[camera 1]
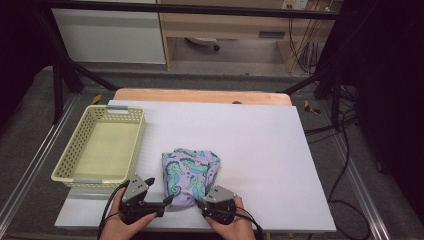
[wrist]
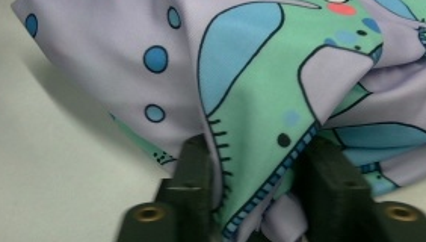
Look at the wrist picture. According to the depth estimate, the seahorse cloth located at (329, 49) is 7.3 cm from the camera.
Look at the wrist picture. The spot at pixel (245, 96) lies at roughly 7.1 cm from the camera.
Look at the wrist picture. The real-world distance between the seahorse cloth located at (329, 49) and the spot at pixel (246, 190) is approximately 3.6 cm.
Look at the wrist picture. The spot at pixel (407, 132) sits 9.0 cm from the camera.
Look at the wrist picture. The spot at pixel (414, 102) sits 8.8 cm from the camera.
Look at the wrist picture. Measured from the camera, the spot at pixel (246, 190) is 7.0 cm away.
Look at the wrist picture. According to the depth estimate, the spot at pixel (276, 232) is 8.0 cm from the camera.
